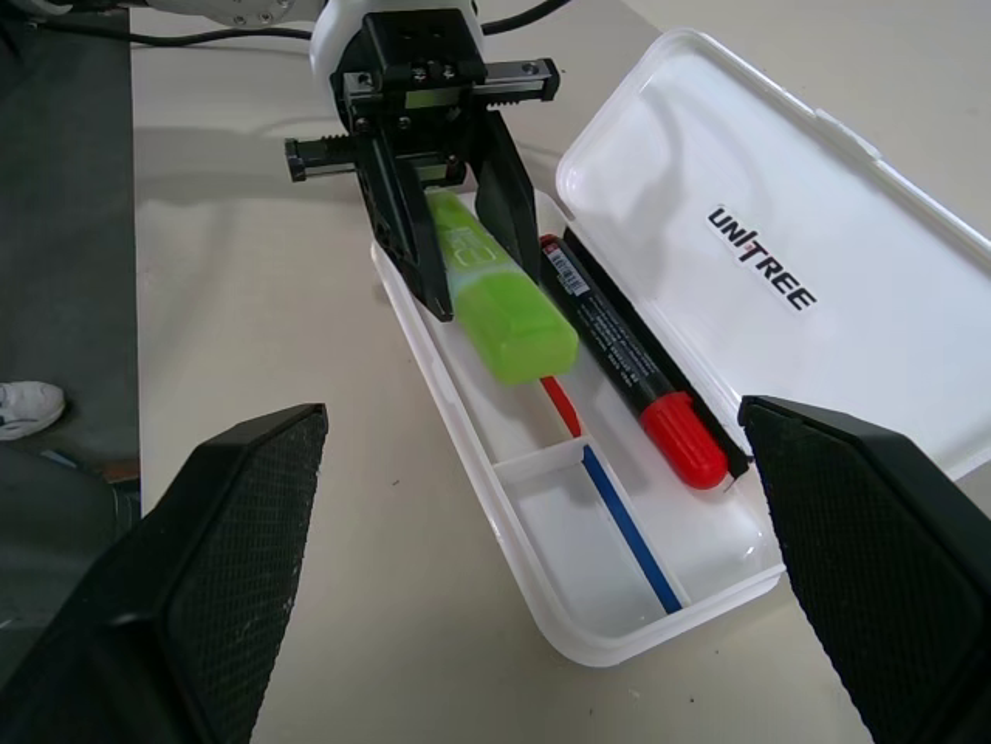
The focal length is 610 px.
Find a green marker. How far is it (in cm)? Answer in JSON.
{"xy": [521, 334], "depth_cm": 18.2}
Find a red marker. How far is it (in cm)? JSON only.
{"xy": [666, 414], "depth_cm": 22.0}
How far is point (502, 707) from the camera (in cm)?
17.5
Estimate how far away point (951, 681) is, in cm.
5.8
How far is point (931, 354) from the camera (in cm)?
17.9
